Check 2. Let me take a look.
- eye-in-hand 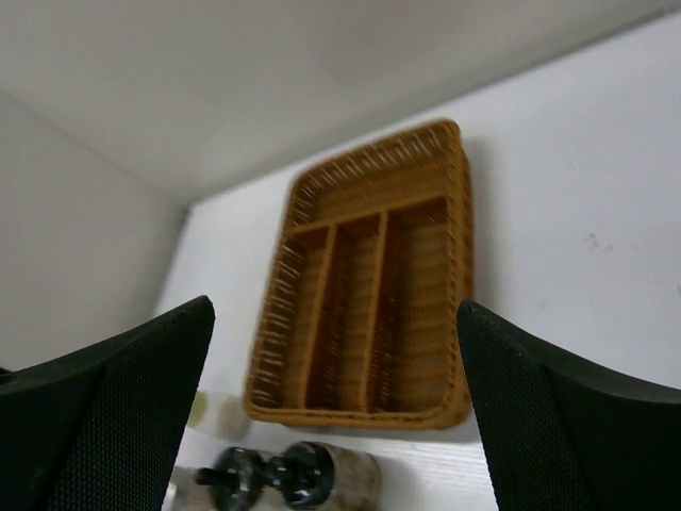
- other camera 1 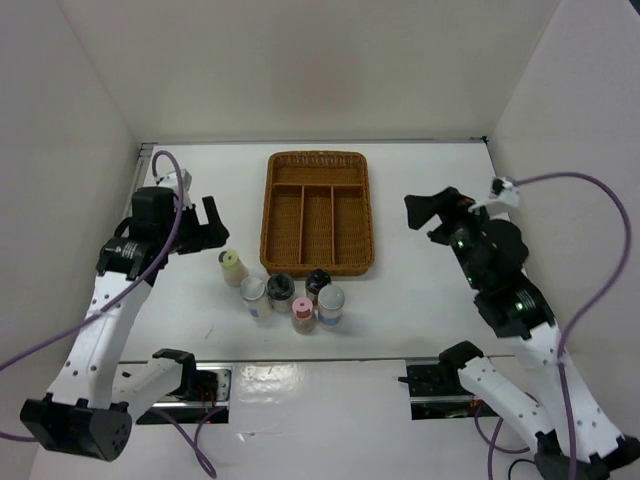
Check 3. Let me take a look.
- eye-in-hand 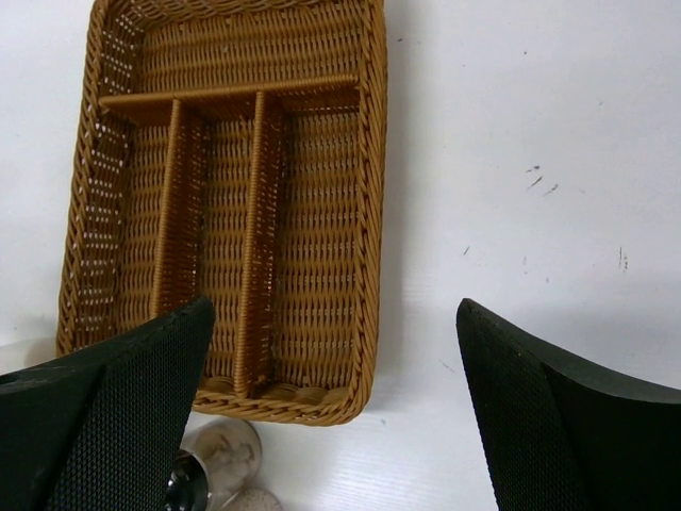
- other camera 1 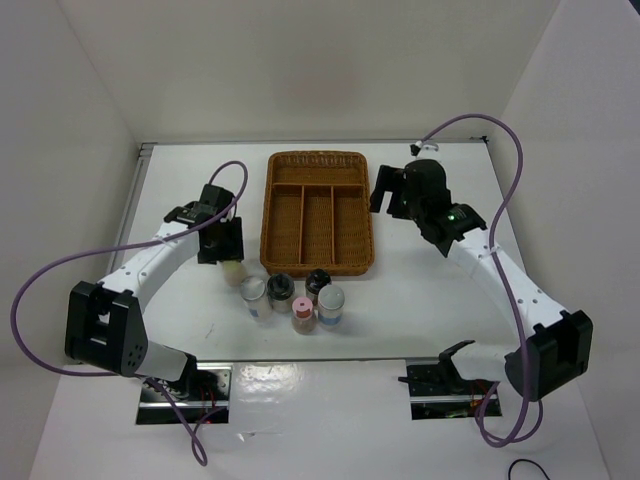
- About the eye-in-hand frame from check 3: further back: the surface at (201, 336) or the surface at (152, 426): surface at (201, 336)
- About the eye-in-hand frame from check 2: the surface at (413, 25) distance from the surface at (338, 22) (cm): 11
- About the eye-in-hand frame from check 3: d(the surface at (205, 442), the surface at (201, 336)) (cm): 24
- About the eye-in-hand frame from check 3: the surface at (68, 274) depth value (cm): 38
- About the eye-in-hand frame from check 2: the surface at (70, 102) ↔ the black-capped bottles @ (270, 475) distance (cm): 77
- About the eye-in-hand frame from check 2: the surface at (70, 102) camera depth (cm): 77
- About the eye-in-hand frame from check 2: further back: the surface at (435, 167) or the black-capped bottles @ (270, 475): surface at (435, 167)
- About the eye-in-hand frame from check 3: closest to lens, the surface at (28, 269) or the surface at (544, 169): surface at (544, 169)
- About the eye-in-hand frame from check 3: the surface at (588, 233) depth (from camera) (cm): 33
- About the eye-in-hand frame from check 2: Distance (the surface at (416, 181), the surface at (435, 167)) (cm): 3
